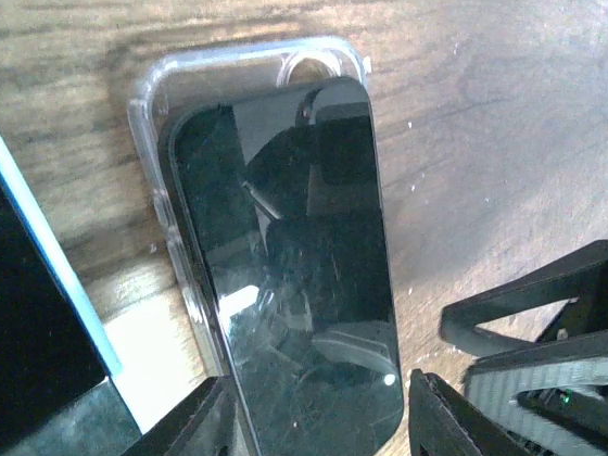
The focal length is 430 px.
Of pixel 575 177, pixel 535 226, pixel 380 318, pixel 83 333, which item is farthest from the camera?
pixel 575 177

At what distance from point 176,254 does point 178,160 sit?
1.26 inches

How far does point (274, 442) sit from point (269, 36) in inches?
4.99

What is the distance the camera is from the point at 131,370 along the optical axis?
0.389 ft

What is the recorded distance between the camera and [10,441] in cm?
9.1

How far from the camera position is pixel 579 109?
12.21 inches

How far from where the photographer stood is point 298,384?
13.6cm

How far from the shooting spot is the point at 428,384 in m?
0.08

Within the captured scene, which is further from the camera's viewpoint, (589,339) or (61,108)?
(589,339)

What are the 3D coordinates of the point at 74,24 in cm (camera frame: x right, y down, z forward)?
(-5.2, -4.6, 9.9)

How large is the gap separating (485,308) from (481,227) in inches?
3.32

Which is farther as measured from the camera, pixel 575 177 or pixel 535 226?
pixel 575 177

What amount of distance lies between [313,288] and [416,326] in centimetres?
9.8

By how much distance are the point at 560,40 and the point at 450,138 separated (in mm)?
139

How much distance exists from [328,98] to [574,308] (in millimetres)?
136

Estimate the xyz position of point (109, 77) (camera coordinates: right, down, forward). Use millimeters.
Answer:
(-47, -36, 105)

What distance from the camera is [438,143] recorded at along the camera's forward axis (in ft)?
0.65

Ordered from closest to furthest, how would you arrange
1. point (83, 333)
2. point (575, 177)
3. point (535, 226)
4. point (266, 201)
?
point (83, 333) → point (266, 201) → point (535, 226) → point (575, 177)

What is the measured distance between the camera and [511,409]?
0.13 metres

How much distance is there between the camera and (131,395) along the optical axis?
0.11m

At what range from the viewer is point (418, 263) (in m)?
0.20

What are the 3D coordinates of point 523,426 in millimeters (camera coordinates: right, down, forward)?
(71, 64, 130)

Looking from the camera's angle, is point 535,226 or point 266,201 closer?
point 266,201
